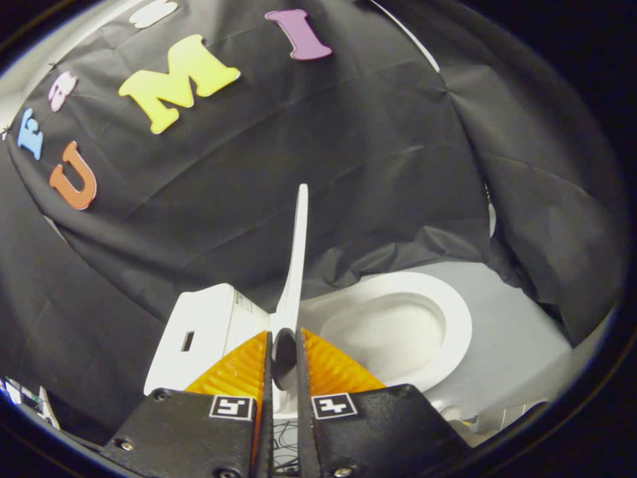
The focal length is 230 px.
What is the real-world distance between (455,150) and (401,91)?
0.34 metres

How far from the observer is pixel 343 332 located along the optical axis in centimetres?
53.9

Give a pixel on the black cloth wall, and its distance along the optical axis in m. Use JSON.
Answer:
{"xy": [364, 157], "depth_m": 0.897}

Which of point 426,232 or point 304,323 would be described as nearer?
point 304,323

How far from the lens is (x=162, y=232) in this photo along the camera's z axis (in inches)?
36.01

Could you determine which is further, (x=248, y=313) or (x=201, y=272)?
(x=201, y=272)

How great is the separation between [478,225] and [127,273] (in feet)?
6.02

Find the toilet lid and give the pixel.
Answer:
(298,251)

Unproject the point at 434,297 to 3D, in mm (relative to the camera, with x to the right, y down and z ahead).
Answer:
(266, 148, 465)

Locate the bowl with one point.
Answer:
[388, 334]

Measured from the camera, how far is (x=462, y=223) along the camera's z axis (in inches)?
37.84

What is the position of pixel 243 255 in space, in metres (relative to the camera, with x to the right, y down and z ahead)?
(-0.366, 0.094, 1.100)

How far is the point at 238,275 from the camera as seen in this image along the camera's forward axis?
117.9 cm

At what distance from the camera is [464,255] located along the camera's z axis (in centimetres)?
98.6

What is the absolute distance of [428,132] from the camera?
0.76 meters

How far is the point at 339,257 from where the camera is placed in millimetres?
1204

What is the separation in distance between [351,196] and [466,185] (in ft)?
1.75

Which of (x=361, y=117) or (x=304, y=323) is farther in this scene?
(x=361, y=117)

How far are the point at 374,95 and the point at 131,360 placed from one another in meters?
1.83

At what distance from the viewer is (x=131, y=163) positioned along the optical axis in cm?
67.8
